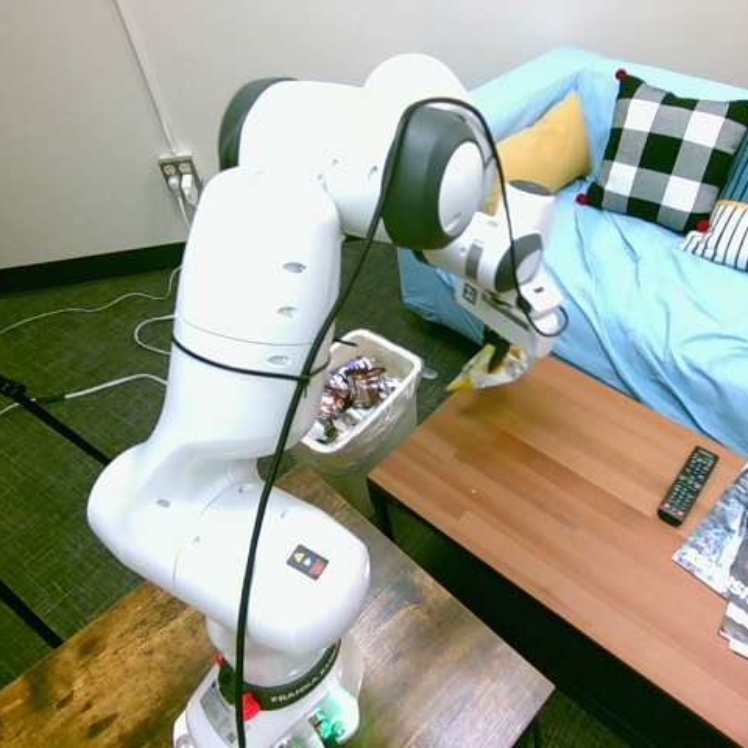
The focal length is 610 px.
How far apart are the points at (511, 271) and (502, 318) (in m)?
0.184
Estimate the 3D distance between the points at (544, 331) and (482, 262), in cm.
17.7
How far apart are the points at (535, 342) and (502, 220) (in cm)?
20.9
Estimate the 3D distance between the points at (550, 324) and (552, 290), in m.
0.053
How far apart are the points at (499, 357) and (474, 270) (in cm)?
25.2
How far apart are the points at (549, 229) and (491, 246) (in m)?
0.124
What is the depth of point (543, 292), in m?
0.938
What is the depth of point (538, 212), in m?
0.853
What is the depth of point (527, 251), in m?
0.822
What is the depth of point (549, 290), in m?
0.946
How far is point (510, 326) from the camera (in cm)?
99.1
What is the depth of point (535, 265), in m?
0.861
